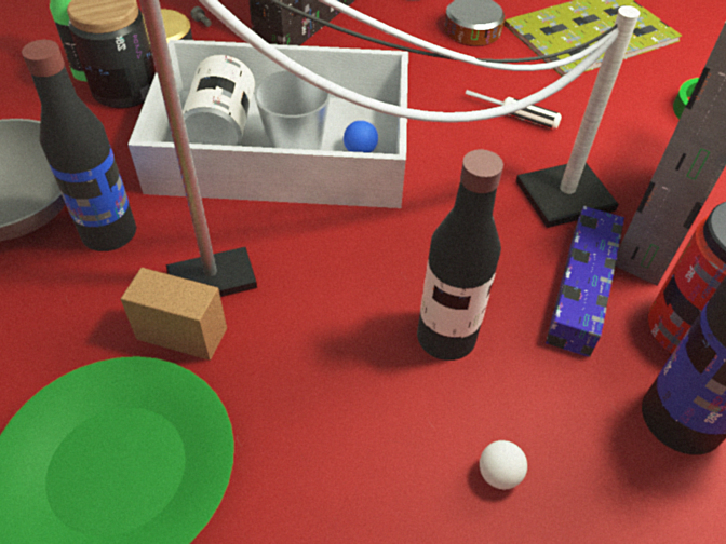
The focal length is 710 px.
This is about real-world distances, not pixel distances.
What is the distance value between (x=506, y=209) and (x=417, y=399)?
10.82 inches

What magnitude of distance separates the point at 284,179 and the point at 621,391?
0.416 meters

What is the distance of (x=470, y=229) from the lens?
0.563m

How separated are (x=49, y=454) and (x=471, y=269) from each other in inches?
15.63

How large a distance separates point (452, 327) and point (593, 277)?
16.9 centimetres

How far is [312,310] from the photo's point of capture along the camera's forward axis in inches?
28.51

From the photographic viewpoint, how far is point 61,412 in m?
0.633

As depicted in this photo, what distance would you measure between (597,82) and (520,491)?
1.324 feet

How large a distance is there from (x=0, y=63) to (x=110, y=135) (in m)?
0.234

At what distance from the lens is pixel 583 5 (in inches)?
42.81

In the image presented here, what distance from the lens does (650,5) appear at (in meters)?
1.111

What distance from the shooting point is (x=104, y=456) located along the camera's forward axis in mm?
615

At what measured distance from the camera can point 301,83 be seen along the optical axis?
84.1 cm

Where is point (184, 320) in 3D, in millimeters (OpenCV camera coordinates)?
(-161, 43, 638)

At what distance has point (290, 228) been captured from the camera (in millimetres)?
795

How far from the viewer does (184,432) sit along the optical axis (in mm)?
630

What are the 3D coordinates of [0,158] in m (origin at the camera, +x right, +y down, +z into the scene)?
(-0.423, -0.133, 0.826)

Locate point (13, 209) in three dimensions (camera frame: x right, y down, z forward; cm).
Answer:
(-39.3, -7.0, 79.6)
